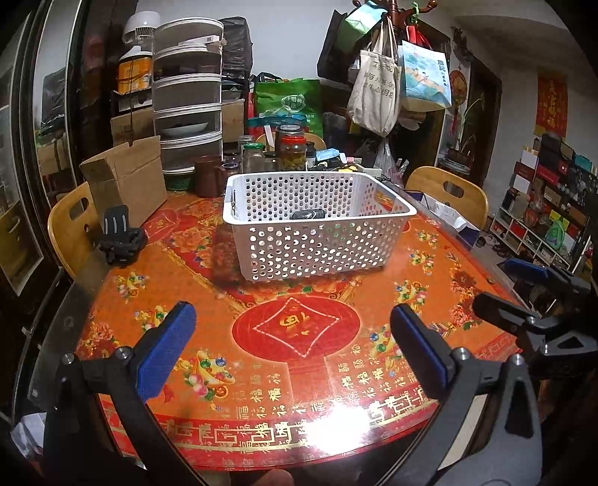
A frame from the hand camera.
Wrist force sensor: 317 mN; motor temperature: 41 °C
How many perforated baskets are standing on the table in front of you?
There is one perforated basket on the table.
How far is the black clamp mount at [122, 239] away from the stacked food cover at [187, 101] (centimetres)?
45.1
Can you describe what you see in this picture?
A cluttered room with a round table under a decorated red-orange cover, holding a white basket, a box and jars, with chairs, hanging bags and full shelves around it and black gripper parts in the foreground.
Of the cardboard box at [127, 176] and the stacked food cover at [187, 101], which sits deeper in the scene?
stacked food cover
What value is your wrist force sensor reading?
317 mN
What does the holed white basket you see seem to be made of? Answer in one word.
Plastic
